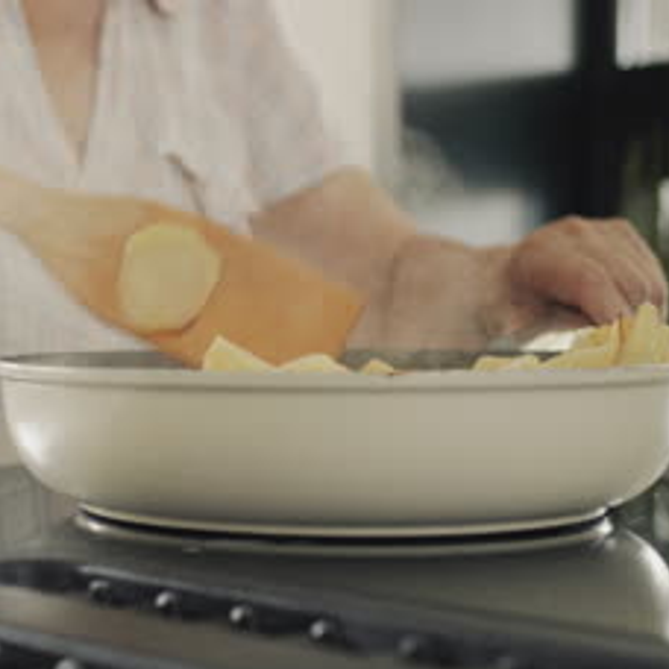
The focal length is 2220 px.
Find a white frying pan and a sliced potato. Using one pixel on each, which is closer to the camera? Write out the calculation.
White frying pan: pixel (344, 441), depth ≈ 74.2 cm
Sliced potato: pixel (165, 277), depth ≈ 97.6 cm
Compare the depths: 74.2 < 97.6
Closer: white frying pan
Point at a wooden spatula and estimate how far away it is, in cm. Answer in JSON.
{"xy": [101, 239], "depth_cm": 100.3}
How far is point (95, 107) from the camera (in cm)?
145.8
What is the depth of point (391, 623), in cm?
65.6
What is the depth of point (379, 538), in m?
0.776
